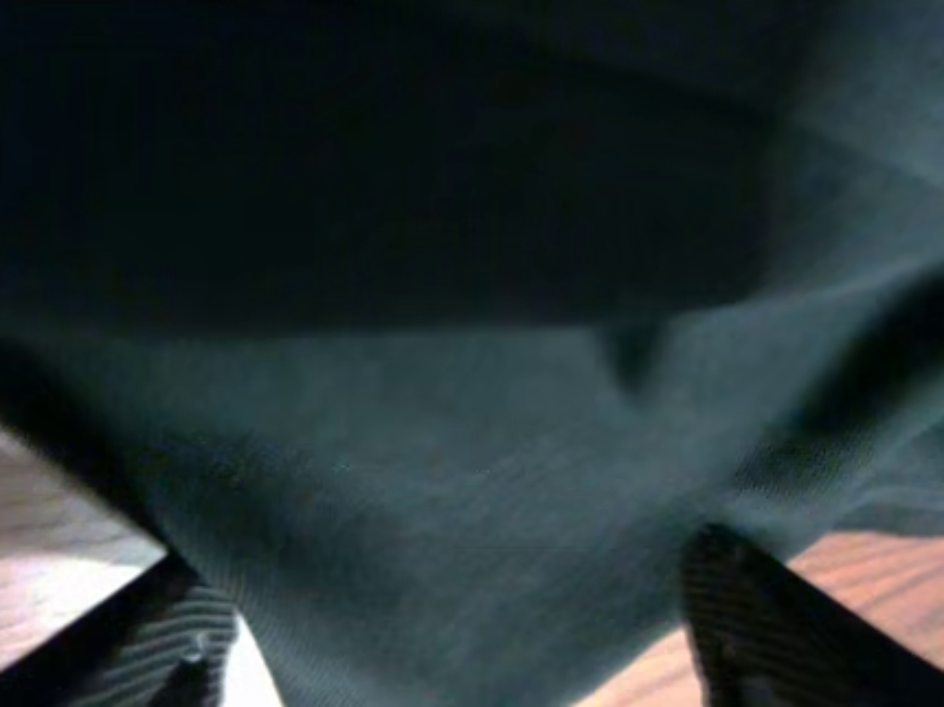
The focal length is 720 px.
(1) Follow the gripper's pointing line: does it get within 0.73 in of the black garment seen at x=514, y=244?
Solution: no
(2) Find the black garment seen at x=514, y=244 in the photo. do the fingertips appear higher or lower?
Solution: lower
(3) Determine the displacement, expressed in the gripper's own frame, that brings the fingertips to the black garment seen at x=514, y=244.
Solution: right: 0.3 in, then up: 1.6 in, then forward: 0.5 in
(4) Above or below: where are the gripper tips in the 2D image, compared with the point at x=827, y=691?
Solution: above
